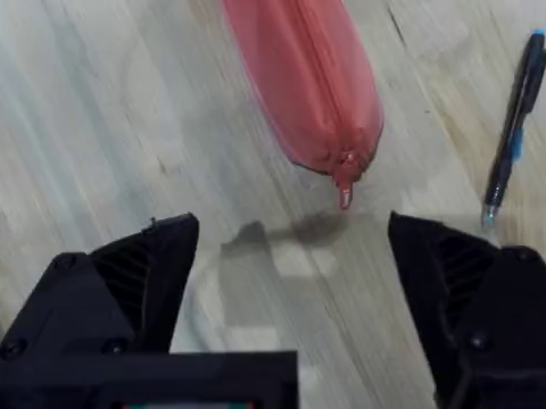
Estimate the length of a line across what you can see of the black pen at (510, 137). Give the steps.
Real size ≈ 14.5 cm
Endpoints: (486, 225), (542, 29)
Apparent size = √((542 − 486)² + (225 − 29)²) = 204 px
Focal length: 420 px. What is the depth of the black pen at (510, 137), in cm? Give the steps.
Distance = focal length × real size / apparent size = 420 × 14.5 / 204 = 29.9 cm
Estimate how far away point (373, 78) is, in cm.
31.6
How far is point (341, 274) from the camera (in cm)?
32.1
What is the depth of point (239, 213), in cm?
32.8
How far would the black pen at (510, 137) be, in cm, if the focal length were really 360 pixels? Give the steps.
Distance = focal length × real size / apparent size = 360 × 14.5 / 204 = 25.6 cm
